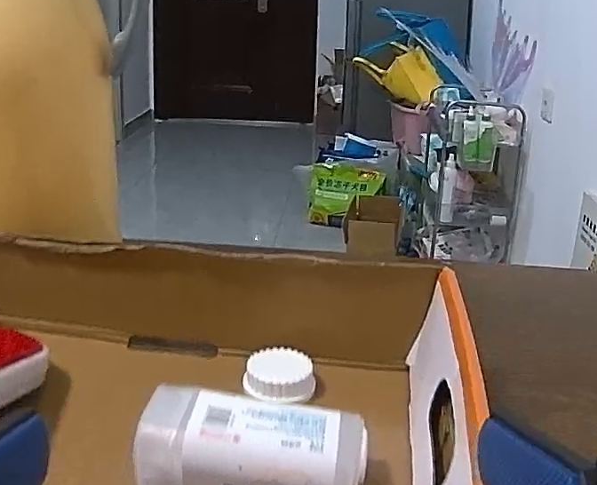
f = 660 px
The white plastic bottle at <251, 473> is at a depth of 0.23m.
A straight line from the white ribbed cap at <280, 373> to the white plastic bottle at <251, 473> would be 0.13m long.
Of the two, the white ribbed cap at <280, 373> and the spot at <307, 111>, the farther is the spot at <307, 111>.
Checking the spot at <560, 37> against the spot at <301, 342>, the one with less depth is the spot at <301, 342>.
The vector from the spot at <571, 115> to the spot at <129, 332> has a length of 1.43m.
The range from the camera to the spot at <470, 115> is 1.82m.
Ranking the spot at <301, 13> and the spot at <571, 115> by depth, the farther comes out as the spot at <301, 13>.
